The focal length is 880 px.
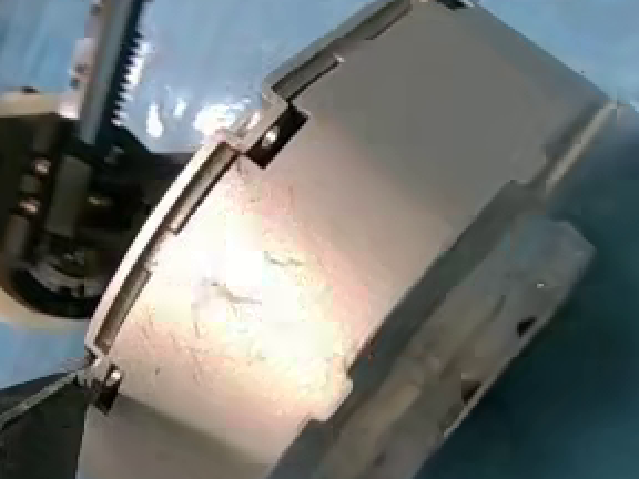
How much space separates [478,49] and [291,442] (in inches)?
2.30

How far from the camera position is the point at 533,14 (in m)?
0.195

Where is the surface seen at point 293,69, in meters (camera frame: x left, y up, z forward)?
(0.003, 0.021, 0.115)

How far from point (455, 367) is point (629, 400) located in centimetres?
4.2

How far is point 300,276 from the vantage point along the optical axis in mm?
101

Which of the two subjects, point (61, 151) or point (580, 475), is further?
point (61, 151)

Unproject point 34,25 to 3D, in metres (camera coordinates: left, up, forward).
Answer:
(0.219, 0.163, 0.681)

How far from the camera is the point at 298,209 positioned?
104mm

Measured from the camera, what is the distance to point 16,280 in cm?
21.3

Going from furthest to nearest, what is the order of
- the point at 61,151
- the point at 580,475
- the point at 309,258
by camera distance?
the point at 61,151 > the point at 580,475 > the point at 309,258

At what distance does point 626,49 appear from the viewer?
170 mm

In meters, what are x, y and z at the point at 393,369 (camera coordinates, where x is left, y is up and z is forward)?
(-0.009, -0.016, 0.105)

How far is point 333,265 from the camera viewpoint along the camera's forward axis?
0.330 ft

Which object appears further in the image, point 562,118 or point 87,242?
point 87,242

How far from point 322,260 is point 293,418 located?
1.8 cm

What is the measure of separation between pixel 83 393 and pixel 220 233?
25mm

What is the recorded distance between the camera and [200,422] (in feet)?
0.336

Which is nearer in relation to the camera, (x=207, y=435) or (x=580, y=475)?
(x=207, y=435)

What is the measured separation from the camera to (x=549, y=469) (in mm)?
150

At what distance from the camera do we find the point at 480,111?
11.3cm

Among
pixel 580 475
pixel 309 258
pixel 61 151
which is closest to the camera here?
pixel 309 258
